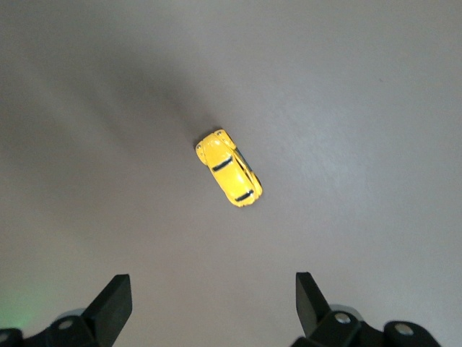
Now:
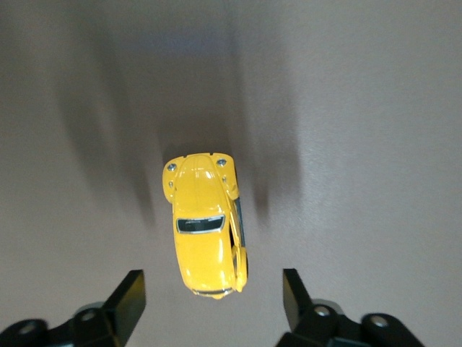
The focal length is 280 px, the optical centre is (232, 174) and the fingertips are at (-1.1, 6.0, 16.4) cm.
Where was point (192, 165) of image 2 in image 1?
[207, 142]
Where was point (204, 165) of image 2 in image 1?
[212, 138]
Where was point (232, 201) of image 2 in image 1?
[233, 149]
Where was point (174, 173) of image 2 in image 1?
[201, 148]
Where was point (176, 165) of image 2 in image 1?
[200, 145]
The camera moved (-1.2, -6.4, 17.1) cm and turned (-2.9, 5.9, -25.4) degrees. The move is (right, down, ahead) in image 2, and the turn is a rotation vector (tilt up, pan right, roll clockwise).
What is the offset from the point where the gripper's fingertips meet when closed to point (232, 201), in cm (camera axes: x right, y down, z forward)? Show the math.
Match in image 1: (233, 149)
Lens distortion: small
Without the rotation = (233, 149) rotated by (2.9, -5.9, 25.4) degrees = (219, 132)
Disparity in y = 132 - 201 = -69 px
Pixels from centre = 132 - 174 = -42 px
Depth = (focal length · move down - pixels from centre · move ahead) / disparity = (280 · (-6.4) - (-42) · 17.1) / (-69) = (-1792 - (-718.2)) / (-69) = -1073.8 / (-69) = 15.6 cm
Right of the camera = (x - centre x) · depth / focal length = (232 - 232) · 15.6 / 280 = 0.0 cm
Down from the camera = (y - centre y) · depth / focal length = (201 - 174) · 15.6 / 280 = 1.5 cm
Offset = (right, down, depth) - fingertips = (0.0, 1.5, 15.6) - (-1.1, 6.0, 16.4) = (1.1, -4.5, -0.8) cm
Between the fingers? no
